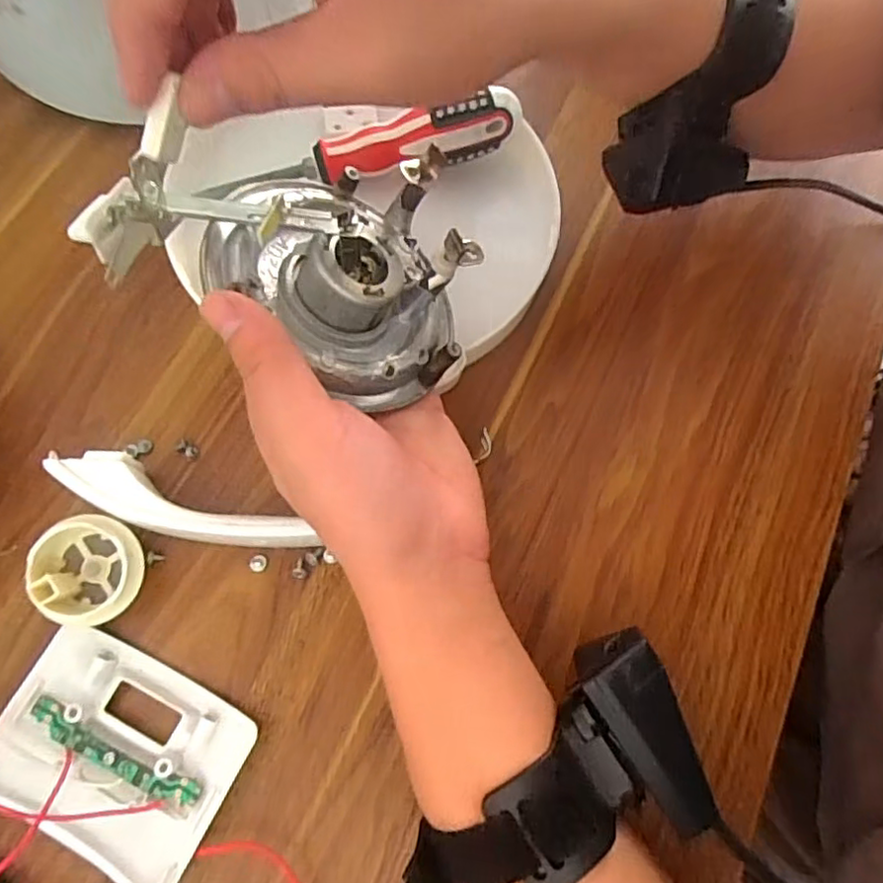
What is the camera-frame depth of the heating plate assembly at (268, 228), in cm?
26.3
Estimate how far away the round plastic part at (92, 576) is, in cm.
28.2
